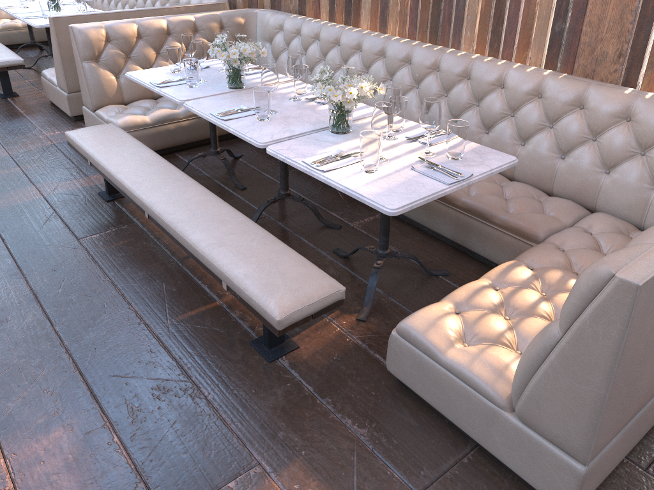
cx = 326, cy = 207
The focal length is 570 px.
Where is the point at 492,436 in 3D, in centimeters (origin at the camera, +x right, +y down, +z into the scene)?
(52, 73, 179)

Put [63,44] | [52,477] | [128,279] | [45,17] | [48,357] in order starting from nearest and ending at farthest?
[52,477]
[48,357]
[128,279]
[63,44]
[45,17]

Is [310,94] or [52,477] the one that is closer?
[52,477]

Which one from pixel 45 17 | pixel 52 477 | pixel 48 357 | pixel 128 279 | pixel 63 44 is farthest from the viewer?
pixel 45 17

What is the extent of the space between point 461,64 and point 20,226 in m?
2.72

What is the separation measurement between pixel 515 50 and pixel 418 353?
2.12 m

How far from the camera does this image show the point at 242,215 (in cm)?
251

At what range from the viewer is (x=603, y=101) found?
9.06 ft

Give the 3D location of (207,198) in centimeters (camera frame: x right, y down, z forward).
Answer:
(-56, -4, 266)

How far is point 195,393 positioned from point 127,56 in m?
3.04

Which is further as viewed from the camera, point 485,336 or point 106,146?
point 106,146

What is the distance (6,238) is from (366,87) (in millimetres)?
2120

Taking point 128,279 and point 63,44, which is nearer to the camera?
point 128,279

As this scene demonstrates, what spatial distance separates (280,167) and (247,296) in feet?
4.16

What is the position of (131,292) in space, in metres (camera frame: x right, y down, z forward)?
(-0.92, 0.40, 2.66)

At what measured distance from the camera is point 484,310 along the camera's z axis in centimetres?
209

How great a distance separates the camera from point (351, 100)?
8.28 feet

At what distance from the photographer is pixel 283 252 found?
2244 millimetres

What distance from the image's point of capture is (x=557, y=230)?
2672mm

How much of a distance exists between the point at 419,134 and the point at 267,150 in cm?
72

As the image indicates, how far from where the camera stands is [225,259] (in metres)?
2.20

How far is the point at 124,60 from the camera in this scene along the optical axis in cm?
426

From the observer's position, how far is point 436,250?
9.94ft
